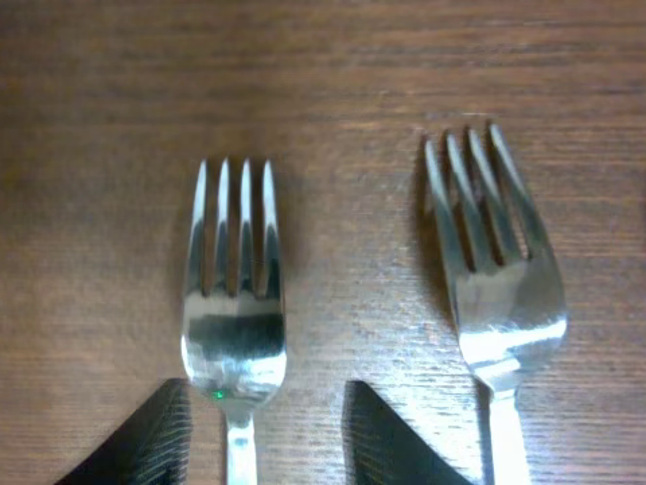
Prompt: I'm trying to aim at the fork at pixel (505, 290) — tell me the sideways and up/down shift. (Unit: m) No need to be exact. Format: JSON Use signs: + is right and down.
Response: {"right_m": 0.06, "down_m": -0.02}

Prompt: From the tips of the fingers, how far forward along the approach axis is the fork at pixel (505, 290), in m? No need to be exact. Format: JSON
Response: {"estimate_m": 0.02}

